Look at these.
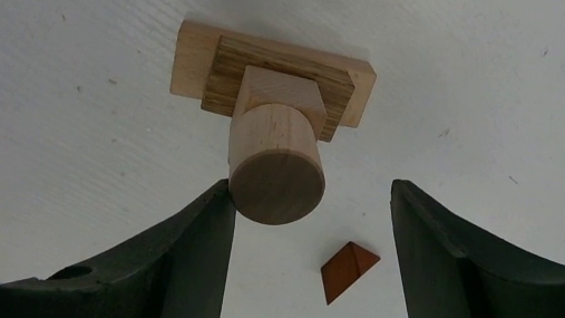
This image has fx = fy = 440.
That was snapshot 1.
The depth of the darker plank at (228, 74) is 17.7 cm.
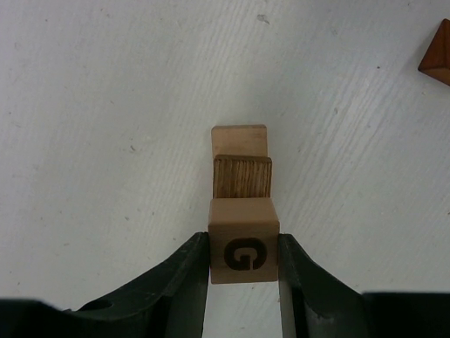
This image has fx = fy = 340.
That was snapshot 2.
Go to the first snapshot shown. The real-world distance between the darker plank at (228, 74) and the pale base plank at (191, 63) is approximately 2.1 cm.
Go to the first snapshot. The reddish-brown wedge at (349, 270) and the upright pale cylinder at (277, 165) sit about 15.5 cm from each other.
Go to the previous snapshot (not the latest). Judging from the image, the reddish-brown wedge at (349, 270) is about 3.5 cm long.
